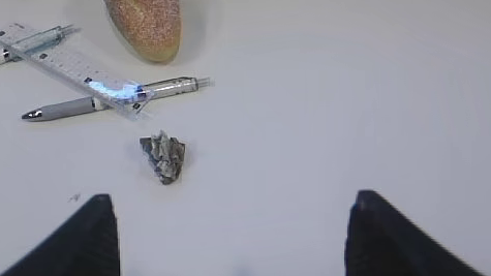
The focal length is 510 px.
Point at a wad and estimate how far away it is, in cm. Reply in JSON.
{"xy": [163, 156], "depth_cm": 35.9}
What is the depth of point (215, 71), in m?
0.432
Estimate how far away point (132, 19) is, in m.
0.408
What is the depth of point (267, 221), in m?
0.348
